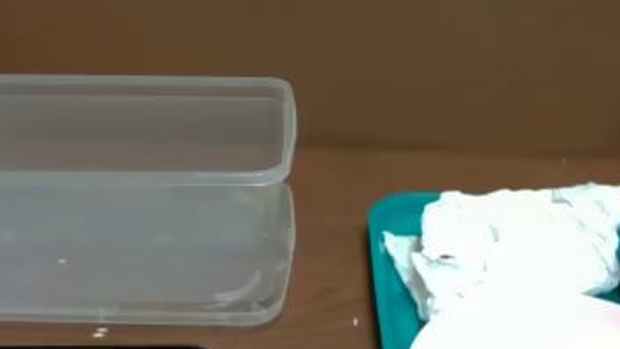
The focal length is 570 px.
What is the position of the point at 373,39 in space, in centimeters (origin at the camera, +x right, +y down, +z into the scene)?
(6.3, -13.1, 57.2)

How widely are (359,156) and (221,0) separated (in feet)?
0.67

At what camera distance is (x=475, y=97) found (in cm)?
59.6

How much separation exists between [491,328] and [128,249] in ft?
0.73

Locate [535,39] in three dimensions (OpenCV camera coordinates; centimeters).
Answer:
(22.0, -13.1, 56.7)

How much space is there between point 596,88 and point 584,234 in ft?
0.84

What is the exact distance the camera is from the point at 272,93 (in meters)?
0.47

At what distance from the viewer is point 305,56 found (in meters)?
0.58

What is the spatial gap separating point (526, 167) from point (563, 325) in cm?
28.1

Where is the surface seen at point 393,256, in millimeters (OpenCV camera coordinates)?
(61, 61, 414)

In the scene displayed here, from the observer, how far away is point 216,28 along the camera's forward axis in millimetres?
574

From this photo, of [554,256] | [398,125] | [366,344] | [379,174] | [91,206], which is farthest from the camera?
[398,125]

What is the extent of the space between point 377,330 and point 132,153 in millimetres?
274

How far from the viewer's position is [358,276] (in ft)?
1.34

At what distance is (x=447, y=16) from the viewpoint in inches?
22.05

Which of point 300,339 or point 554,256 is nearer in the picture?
point 300,339

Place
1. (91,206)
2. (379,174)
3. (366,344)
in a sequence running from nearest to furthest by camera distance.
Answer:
1. (91,206)
2. (366,344)
3. (379,174)

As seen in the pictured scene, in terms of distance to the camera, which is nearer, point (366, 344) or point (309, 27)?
point (366, 344)

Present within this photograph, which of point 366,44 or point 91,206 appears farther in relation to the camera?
point 366,44

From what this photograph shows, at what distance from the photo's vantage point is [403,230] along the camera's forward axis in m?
0.46

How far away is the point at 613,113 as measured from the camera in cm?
59.8

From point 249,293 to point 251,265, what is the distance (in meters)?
0.03

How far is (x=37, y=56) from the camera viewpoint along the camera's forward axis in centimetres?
59.3
